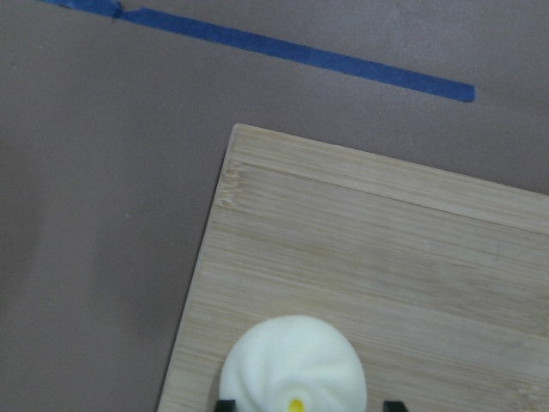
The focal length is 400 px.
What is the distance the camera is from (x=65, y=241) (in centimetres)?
20.5

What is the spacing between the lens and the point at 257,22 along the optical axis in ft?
0.724

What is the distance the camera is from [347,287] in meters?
0.197

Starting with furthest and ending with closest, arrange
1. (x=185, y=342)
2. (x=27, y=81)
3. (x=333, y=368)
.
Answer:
(x=27, y=81) > (x=185, y=342) > (x=333, y=368)

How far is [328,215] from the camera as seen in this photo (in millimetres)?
201

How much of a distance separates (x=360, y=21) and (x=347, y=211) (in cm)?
10.9

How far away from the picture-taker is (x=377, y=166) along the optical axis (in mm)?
206

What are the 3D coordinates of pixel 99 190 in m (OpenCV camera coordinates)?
(-0.092, -0.007, 0.208)

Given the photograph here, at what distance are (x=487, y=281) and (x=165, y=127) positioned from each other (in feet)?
0.606

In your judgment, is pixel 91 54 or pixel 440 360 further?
pixel 91 54

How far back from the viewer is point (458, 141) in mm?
213

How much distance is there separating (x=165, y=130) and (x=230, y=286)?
3.51 inches

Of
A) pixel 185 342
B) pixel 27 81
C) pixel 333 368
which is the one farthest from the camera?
pixel 27 81

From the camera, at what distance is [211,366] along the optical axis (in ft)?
0.623

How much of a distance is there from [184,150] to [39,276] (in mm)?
99

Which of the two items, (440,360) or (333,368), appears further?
(440,360)

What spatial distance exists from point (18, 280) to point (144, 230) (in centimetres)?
6.9

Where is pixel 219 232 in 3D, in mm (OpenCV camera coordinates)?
(-28, 14, 201)

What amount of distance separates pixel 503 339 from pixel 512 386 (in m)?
0.023

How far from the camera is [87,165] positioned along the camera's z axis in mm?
210

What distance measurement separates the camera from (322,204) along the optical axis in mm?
202

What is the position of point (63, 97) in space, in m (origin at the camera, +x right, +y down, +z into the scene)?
(-0.114, -0.058, 0.214)

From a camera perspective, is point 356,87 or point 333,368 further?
point 356,87
